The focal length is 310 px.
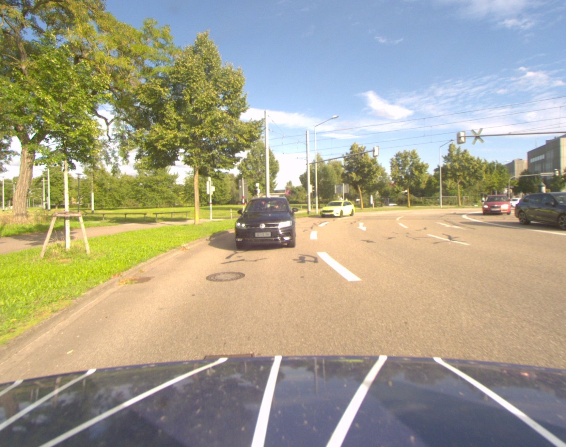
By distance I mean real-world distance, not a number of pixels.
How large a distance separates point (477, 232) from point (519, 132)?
14.4m

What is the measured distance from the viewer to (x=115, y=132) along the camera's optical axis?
17254mm

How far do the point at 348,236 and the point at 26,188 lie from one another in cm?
1836

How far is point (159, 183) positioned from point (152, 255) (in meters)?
58.5

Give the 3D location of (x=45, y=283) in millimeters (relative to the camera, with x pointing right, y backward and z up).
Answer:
(-4547, -5955, -1124)

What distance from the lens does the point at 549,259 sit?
7.48 m

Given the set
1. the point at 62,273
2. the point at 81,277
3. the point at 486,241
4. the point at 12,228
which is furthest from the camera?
the point at 12,228

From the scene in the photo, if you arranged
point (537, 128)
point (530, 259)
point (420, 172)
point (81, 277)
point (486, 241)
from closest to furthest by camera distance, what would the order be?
1. point (81, 277)
2. point (530, 259)
3. point (486, 241)
4. point (537, 128)
5. point (420, 172)

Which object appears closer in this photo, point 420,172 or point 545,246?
point 545,246

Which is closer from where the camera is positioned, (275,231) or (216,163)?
(275,231)

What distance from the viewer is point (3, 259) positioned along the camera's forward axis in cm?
883

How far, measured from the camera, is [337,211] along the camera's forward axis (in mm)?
26235

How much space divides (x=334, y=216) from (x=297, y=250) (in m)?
16.8

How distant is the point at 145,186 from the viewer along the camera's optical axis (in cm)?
6091

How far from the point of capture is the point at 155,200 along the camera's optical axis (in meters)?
59.0

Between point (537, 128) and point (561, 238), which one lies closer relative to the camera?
point (561, 238)

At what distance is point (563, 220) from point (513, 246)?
4444 millimetres

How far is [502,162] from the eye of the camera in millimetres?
76017

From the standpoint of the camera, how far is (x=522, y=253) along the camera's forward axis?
8354 mm

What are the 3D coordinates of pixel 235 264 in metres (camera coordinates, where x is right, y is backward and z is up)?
(-1.25, -8.18, -1.04)

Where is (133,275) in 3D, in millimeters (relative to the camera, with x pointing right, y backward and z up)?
(-3329, -6949, -1131)

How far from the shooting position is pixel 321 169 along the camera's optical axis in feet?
154

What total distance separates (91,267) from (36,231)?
1093 centimetres
